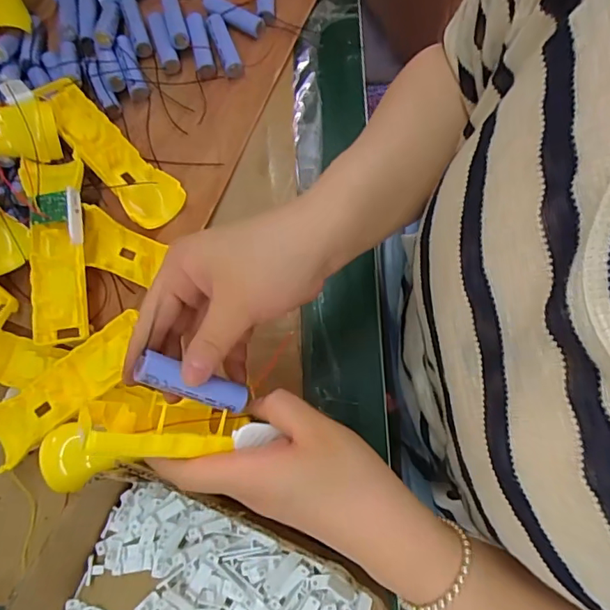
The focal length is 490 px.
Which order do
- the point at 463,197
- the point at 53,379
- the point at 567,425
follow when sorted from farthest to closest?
the point at 53,379 → the point at 463,197 → the point at 567,425

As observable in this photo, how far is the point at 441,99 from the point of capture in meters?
0.34

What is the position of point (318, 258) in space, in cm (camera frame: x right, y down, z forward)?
(0.8, -2.6, 27.8)

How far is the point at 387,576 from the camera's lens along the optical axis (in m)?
0.27

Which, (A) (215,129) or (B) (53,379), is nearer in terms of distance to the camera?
(B) (53,379)

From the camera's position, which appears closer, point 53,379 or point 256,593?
point 256,593

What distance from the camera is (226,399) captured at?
28.7 cm

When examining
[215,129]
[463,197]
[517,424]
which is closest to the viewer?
[517,424]

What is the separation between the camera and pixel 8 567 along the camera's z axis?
395 millimetres

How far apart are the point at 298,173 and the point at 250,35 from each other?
0.15m

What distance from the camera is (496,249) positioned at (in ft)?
0.76

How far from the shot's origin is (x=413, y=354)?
18.09 inches

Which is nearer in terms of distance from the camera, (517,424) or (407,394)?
(517,424)

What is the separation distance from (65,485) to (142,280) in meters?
0.17

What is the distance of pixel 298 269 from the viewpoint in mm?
274

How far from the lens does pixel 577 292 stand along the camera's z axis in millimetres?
188

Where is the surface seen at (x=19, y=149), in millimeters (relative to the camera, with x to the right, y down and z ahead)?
(-241, -131, 415)

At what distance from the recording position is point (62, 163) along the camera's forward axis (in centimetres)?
44.2

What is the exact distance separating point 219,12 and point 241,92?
0.09 m

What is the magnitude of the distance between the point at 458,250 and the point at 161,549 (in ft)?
0.99

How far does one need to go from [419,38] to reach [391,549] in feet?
3.87

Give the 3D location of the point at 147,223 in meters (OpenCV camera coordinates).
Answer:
(-0.138, -0.071, 0.432)

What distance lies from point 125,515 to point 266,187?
29.3 cm
